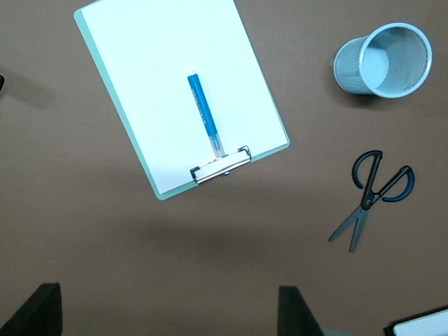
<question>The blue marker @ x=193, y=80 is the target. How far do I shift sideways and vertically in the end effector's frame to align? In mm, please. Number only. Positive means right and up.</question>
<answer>(9, 132)</answer>
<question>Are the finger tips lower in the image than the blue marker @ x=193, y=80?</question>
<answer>yes</answer>
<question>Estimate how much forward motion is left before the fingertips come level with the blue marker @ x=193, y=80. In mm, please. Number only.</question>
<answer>394</answer>
